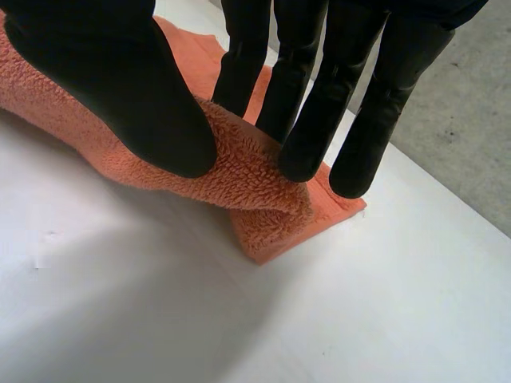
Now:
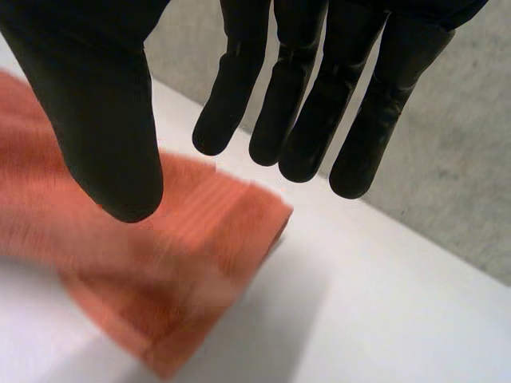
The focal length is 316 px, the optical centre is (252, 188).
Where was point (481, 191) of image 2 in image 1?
out of view
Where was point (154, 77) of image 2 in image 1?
hidden
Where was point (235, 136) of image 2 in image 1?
hidden
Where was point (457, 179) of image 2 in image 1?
out of view
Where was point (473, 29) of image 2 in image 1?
out of view
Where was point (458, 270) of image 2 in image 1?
out of view
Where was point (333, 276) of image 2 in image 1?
[451, 279]
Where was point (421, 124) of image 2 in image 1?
out of view
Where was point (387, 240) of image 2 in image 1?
[501, 255]
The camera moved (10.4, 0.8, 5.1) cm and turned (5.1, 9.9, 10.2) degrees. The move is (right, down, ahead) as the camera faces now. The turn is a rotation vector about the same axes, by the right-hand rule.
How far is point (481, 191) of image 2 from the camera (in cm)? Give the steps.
Same point in image 1: out of view, so can't triangulate
Estimated depth ≈ 48.5 cm
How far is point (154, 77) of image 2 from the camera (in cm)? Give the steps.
Same point in image 1: hidden, so can't triangulate
Estimated depth ≈ 69.7 cm
